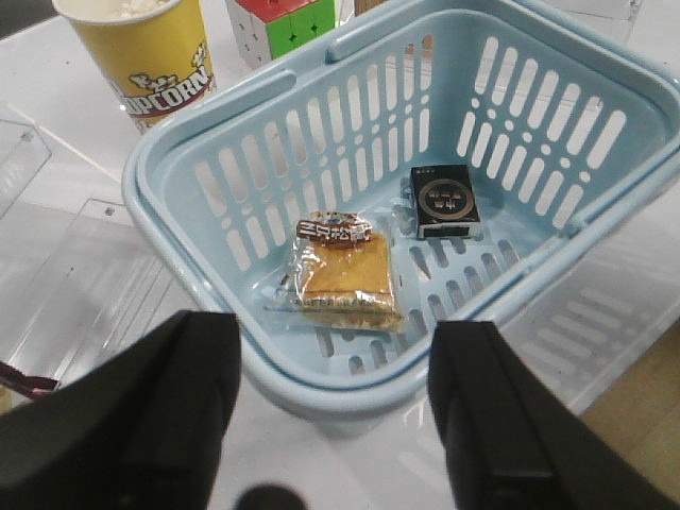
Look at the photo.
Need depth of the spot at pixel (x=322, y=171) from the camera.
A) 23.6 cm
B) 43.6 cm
B) 43.6 cm

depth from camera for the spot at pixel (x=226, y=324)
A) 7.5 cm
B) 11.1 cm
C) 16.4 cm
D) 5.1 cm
B) 11.1 cm

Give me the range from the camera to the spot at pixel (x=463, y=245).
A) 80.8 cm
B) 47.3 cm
B) 47.3 cm

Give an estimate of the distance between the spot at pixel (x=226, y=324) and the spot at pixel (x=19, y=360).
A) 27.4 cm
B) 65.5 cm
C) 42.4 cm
C) 42.4 cm

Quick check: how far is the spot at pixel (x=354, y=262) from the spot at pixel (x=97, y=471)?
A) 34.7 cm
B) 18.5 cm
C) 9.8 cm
A) 34.7 cm

